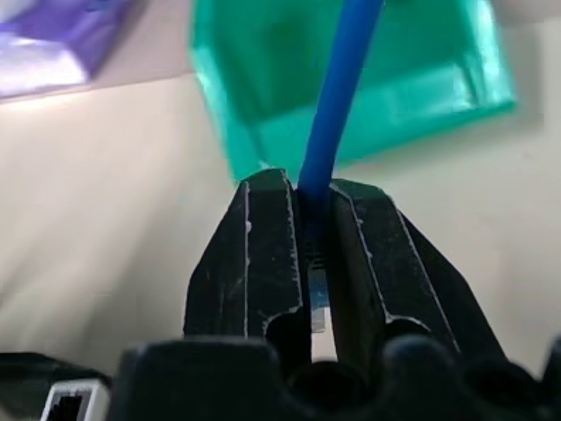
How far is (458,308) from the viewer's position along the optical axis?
6.9 cm

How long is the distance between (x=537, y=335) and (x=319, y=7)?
0.706 ft

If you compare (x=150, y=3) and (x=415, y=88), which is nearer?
(x=415, y=88)

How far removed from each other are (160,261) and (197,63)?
9.2cm

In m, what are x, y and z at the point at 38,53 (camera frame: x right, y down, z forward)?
(-0.168, -0.109, 0.378)

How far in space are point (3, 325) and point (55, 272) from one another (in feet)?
0.111

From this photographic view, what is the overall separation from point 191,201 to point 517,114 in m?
0.152

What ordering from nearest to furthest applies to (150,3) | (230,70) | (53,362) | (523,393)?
(523,393), (53,362), (230,70), (150,3)

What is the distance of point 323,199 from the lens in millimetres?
92

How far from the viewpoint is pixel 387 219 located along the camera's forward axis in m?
0.082

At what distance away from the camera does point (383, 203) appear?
0.281 ft

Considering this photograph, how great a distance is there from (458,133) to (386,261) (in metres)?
0.175

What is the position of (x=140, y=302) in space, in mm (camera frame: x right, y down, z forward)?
(-62, 41, 249)

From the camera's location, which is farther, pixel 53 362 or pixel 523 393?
pixel 53 362

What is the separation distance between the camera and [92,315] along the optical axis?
0.254m

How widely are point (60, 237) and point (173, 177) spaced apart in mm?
69

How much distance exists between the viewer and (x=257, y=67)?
29.9 cm

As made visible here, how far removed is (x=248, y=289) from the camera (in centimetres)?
6.7

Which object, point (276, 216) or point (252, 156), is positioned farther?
point (252, 156)

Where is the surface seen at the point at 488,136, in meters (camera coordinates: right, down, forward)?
(0.084, -0.030, 0.228)

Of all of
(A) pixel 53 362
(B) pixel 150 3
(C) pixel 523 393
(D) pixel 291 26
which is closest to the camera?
(C) pixel 523 393

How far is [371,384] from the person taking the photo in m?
0.065

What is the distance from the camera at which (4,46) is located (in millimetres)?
376
